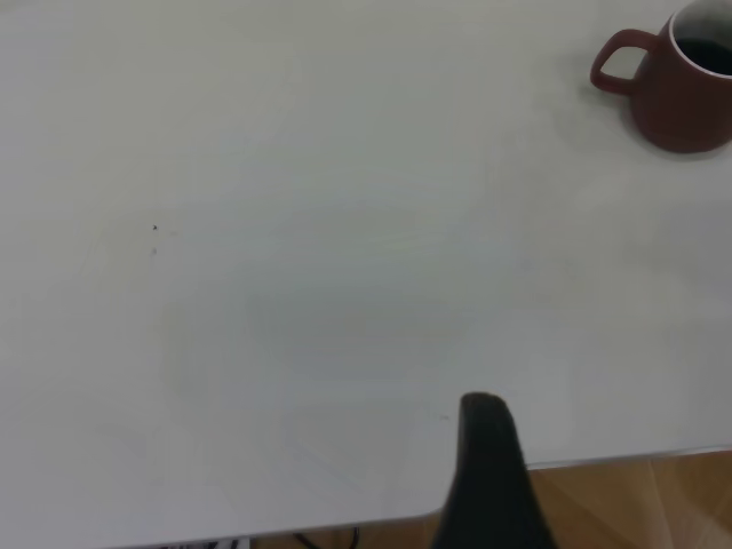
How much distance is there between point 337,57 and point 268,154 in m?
0.12

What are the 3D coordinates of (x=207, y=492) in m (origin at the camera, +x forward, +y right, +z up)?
(0.459, -0.108, -0.137)

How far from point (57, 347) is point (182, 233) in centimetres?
12.1

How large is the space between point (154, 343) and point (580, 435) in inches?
11.89

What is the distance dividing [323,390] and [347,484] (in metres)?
0.07

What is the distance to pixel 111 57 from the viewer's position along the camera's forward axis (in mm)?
625

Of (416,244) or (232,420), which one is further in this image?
(416,244)

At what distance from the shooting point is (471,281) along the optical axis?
0.52 metres

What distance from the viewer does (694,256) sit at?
1.718ft

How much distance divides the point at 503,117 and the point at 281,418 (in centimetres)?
30.6

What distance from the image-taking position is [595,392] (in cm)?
48.0

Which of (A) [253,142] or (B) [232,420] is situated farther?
(A) [253,142]

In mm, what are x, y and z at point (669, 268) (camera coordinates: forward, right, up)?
(520, 218, 11)

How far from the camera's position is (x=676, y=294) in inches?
20.12

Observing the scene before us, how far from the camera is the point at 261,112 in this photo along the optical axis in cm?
59.4

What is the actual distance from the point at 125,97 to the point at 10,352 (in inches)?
9.29

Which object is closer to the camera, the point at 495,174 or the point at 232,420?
the point at 232,420

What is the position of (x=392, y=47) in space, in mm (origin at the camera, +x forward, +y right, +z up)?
(622, 17, 208)

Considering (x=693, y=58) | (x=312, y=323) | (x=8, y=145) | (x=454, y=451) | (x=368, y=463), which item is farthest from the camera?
(x=8, y=145)

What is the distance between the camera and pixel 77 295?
524 mm

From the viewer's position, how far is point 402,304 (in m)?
0.51

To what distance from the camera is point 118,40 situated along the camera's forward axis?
0.63 m

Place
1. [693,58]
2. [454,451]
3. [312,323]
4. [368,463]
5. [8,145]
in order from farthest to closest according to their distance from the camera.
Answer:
[8,145] > [693,58] > [312,323] > [368,463] > [454,451]
